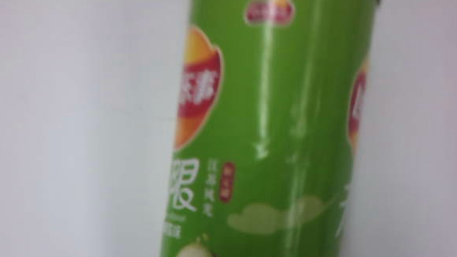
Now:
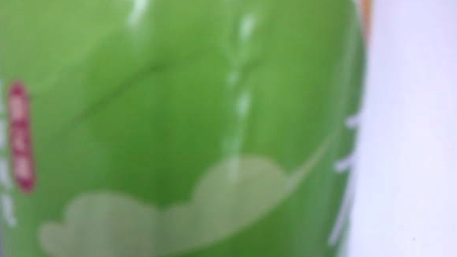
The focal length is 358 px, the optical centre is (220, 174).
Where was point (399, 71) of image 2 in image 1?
out of view
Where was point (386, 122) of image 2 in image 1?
out of view
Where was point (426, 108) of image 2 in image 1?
out of view
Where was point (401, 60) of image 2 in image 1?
out of view
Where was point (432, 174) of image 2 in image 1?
out of view
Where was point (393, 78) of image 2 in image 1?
out of view
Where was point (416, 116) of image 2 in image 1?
out of view
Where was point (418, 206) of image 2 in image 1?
out of view
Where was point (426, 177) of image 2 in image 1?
out of view
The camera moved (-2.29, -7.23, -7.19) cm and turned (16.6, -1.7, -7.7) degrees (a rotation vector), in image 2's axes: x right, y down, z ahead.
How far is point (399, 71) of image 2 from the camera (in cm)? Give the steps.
Same point in image 1: out of view, so can't triangulate
Depth ≈ 27.4 cm
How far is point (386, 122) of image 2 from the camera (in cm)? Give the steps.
Same point in image 1: out of view, so can't triangulate
Depth ≈ 26.6 cm
